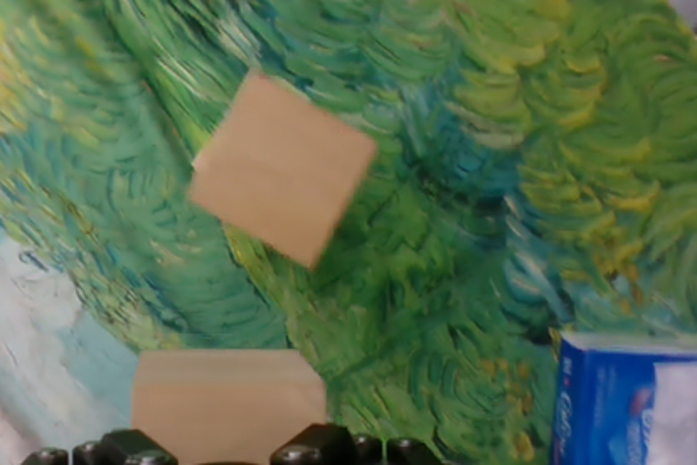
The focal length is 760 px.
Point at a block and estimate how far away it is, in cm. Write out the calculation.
Position in the image: (283, 164)
Opposite edges: (214, 133), (346, 205)
Span in the image = sqrt((346 - 214)^2 + (205 - 133)^2) = 150 px
Actual span ≈ 6.1 cm
Distance = focal length * actual span / span in the image = 760 * 6.1 / 150 = 30.9 cm
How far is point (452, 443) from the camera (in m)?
0.565
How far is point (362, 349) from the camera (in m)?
0.557
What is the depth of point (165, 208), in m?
0.544
